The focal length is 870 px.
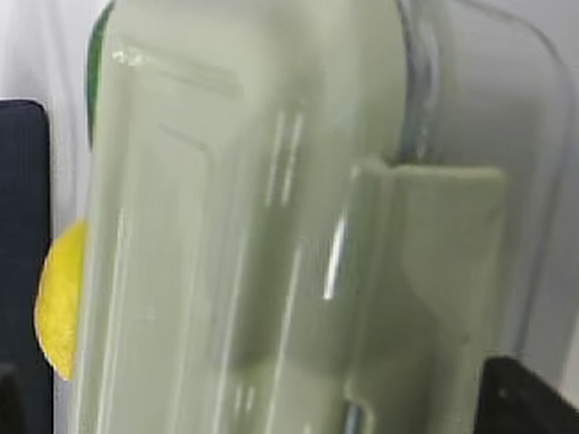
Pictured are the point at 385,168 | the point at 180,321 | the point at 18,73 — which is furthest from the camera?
the point at 18,73

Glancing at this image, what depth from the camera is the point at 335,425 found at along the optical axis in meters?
0.108

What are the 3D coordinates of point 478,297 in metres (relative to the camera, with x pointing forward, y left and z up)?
(0.111, -0.024, -0.010)

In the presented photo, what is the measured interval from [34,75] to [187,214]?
1.123ft

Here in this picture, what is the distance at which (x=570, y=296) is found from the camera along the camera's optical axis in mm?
150

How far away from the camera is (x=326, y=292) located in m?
0.105

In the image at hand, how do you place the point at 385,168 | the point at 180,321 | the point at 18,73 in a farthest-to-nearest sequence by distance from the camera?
the point at 18,73, the point at 180,321, the point at 385,168

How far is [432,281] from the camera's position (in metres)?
0.106

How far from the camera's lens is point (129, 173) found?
0.537ft

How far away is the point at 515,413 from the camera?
0.342 ft

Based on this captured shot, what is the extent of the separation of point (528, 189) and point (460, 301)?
5.4 centimetres

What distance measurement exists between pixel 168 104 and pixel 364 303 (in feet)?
0.193

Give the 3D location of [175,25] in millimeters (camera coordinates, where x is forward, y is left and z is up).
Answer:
(139, 18, 30)

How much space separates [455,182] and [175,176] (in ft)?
0.181

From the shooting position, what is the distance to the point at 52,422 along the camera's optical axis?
1.379ft

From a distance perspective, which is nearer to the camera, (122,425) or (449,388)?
(449,388)

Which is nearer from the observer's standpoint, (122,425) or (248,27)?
(248,27)

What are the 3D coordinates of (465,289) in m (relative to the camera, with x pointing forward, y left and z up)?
(0.109, -0.022, -0.009)

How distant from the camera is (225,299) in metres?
0.117

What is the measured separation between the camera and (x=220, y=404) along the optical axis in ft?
0.387

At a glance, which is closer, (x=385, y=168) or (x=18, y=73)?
(x=385, y=168)

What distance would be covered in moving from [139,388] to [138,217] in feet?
0.105
